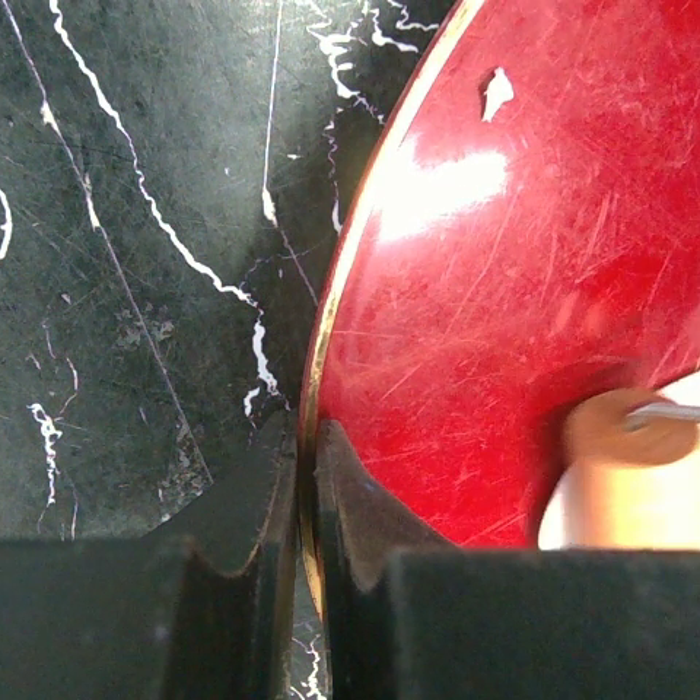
<question>If I wanted my jaws lined up with the tiny white scrap at (500,94), how far would I slide sideways?
a. left: 1.5 inches b. right: 1.5 inches</question>
<answer>b</answer>
<question>From the tips of the fingers, how far forward along the approach axis is the red plate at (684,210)?
a. 1.4 inches b. 2.9 inches</question>
<answer>a</answer>
<question>What's the sideways correction so the jaws line up with the red plate?
a. left: 3.5 inches b. right: 3.5 inches</question>
<answer>b</answer>
<question>If we only count the gripper's forward direction, how far is the tiny white scrap at (500,94) from the fingertips?
a. 2.3 inches b. 0.8 inches c. 1.4 inches d. 0.5 inches</question>
<answer>c</answer>
